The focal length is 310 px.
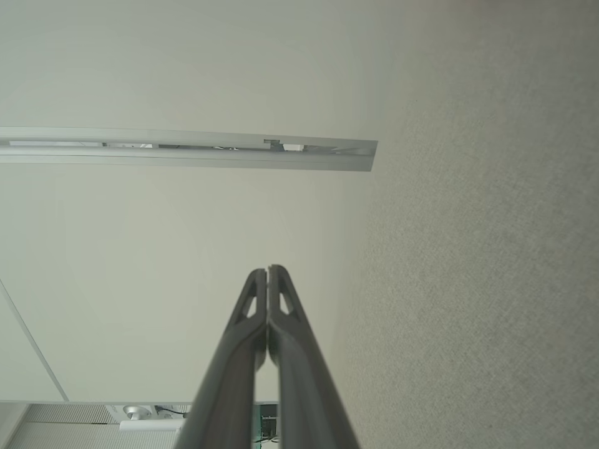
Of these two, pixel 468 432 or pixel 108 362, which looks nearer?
pixel 468 432

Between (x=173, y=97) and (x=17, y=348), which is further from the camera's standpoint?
(x=17, y=348)

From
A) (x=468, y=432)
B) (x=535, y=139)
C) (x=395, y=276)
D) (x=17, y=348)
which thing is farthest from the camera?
(x=17, y=348)

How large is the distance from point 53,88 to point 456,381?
0.816m

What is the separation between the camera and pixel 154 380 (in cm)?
98.9

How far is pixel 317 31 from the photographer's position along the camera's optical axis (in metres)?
0.598

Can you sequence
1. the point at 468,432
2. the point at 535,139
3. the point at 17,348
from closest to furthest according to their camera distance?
the point at 535,139, the point at 468,432, the point at 17,348

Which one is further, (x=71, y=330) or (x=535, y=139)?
(x=71, y=330)

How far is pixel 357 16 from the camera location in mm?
593

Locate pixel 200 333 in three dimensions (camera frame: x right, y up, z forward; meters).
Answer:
(-0.307, -0.340, 0.909)

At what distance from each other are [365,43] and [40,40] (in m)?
0.616

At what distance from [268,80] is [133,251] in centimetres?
52.9

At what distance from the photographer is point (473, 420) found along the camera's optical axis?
0.216m

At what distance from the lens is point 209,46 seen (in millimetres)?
592

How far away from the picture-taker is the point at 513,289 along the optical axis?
7.82 inches

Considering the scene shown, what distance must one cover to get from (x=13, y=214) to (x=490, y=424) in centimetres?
97.1

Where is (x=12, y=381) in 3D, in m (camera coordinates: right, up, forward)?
(-0.967, -0.530, 0.882)

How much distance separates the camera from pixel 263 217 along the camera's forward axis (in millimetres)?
755

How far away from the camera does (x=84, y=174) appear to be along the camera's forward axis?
66.5 cm

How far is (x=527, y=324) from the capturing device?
0.607ft

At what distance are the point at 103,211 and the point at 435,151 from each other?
28.42 inches

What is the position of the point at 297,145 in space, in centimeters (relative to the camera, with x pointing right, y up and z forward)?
(-0.7, 17.1, 69.1)

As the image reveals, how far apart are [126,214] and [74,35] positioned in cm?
37.0
